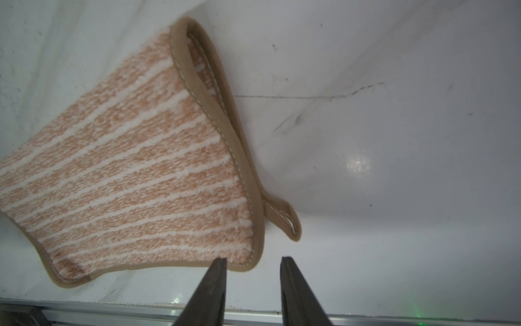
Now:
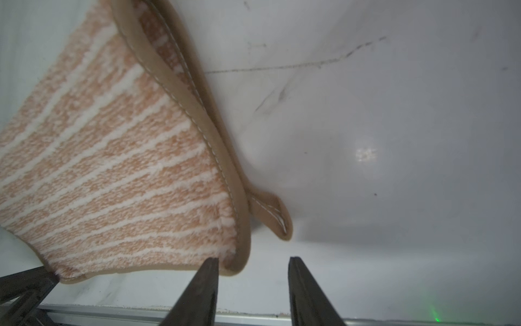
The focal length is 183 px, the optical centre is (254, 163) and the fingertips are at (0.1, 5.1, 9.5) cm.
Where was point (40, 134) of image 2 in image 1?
[77, 138]
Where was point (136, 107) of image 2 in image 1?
[175, 122]
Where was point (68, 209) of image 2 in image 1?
[88, 206]
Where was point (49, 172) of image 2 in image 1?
[77, 171]
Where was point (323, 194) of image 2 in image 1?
[328, 202]
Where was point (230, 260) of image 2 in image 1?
[246, 256]
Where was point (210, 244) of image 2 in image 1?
[228, 243]
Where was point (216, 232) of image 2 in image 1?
[233, 232]
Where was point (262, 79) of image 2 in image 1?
[282, 105]
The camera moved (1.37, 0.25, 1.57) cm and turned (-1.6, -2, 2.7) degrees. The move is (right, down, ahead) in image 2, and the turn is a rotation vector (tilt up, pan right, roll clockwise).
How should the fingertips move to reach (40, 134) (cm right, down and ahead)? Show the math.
Match in image 1: (77, 138)
Lens distortion: small
Corrected for the turn = (77, 138) rotated by (1.6, 2, -2.7) degrees = (87, 142)
Parallax in x = 87 - 40 = 47 px
Pixels from centre = 87 - 254 = -167 px
Depth = (focal length * move right - pixels from centre * move ahead) / parallax = (183 * 1.37 - (-167) * 1.57) / 47 = (250.71 - (-262.19)) / 47 = 512.9 / 47 = 10.9 cm
Right of the camera = (x - centre x) * depth / focal length = (40 - 254) * 10.9 / 183 = -12.7 cm
Down from the camera = (y - centre y) * depth / focal length = (134 - 163) * 10.9 / 183 = -1.7 cm
From the fingertips = (right, down, depth) - fingertips = (-12.7, -1.7, 10.9) - (0.1, 5.1, 9.5) = (-12.8, -6.8, 1.4) cm
Between the fingers? no
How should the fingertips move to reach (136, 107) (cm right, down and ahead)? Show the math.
Match in image 1: (175, 122)
Lens distortion: small
Corrected for the turn = (175, 122) rotated by (1.6, 2, -2.7) degrees = (180, 121)
Parallax in x = 180 - 136 = 44 px
Pixels from centre = 180 - 254 = -74 px
Depth = (focal length * move right - pixels from centre * move ahead) / parallax = (183 * 1.37 - (-74) * 1.57) / 44 = (250.71 - (-116.18)) / 44 = 366.89 / 44 = 8.3 cm
Right of the camera ~ -5.4 cm
Down from the camera ~ -2.4 cm
From the fingertips = (right, down, depth) - fingertips = (-5.4, -2.4, 8.3) - (0.1, 5.1, 9.5) = (-5.5, -7.5, -1.2) cm
Between the fingers? no
